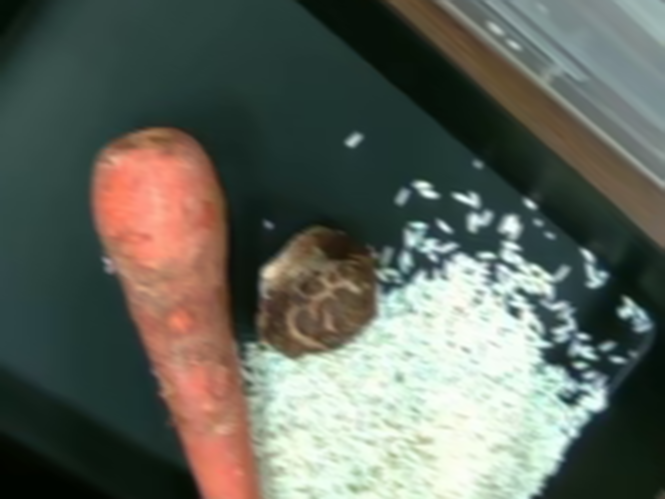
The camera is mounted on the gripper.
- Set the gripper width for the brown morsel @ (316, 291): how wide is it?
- 1.4 inches
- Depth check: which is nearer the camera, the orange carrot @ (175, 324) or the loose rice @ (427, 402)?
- the orange carrot
